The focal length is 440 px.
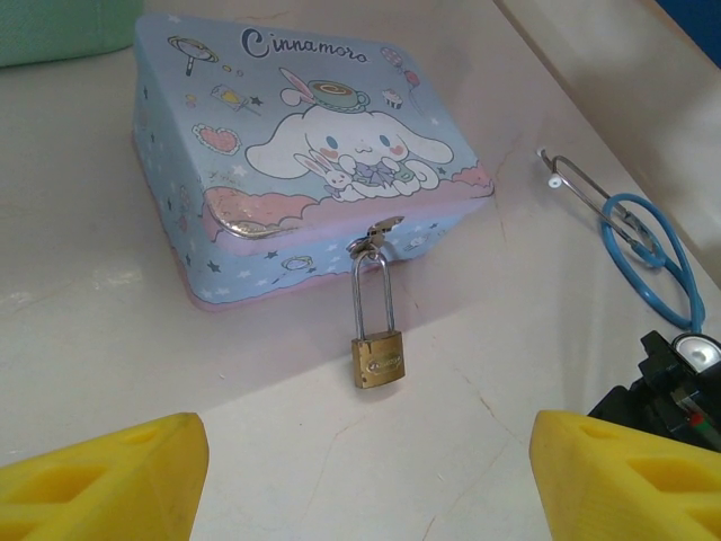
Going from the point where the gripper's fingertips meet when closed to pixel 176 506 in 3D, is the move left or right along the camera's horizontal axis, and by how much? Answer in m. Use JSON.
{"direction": "left", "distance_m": 0.036}

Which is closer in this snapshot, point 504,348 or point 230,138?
point 230,138

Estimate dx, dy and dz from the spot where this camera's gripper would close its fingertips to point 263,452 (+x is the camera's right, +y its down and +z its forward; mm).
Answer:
(-47, 50, 110)

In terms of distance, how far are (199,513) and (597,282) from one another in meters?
0.376

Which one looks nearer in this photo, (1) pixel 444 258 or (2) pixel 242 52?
(2) pixel 242 52

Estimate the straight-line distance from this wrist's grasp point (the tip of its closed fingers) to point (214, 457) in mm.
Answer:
129

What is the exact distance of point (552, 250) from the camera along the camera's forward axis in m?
0.400

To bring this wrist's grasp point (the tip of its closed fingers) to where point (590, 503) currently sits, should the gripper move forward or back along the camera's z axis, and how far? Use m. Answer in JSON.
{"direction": "back", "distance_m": 0.022}

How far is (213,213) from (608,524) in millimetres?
150

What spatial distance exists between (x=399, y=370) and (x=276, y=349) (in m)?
0.068

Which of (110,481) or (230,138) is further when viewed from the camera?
(230,138)

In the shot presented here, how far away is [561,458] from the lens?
0.266ft

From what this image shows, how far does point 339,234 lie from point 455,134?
0.384 ft

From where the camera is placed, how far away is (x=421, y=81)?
0.946ft

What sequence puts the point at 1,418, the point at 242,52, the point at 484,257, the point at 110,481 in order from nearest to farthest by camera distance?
the point at 110,481
the point at 1,418
the point at 242,52
the point at 484,257

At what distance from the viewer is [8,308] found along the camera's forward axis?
0.186m

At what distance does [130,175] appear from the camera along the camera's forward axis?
9.56 inches

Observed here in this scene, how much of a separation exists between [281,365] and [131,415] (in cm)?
7.1

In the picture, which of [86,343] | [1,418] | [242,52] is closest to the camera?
[1,418]

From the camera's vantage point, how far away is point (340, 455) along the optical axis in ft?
0.720

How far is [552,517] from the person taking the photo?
8.6 centimetres

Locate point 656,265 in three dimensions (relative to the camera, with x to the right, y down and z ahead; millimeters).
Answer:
(312, -5, 463)

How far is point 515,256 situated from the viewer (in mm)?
369

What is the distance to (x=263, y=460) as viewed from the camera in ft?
0.663

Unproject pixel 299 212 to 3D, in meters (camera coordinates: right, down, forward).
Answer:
(-0.026, -0.024, 0.186)

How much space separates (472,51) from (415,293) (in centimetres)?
39.0

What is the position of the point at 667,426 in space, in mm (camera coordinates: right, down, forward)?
(151, 77, 216)
